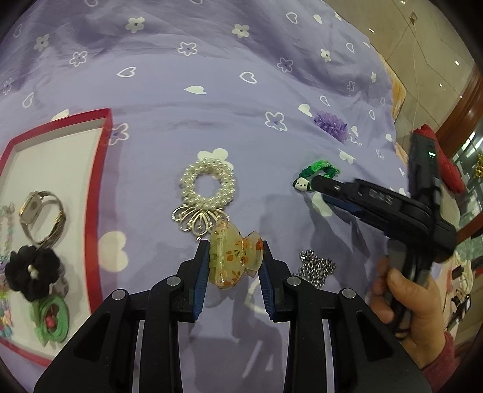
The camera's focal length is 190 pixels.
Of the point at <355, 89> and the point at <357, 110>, the point at <355, 89> is higher.
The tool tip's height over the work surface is 3.5 cm.
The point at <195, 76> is 1.7 cm above the work surface.
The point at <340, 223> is 0.0 cm above the work surface.
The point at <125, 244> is 0.0 cm above the work surface.
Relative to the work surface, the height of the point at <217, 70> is 2.0 cm.
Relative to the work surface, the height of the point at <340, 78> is 8.0 cm.
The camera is 16.1 cm above the work surface.
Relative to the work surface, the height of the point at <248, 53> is 5.0 cm.
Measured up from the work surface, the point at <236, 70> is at 1.9 cm.
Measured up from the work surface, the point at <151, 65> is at 2.8 cm.
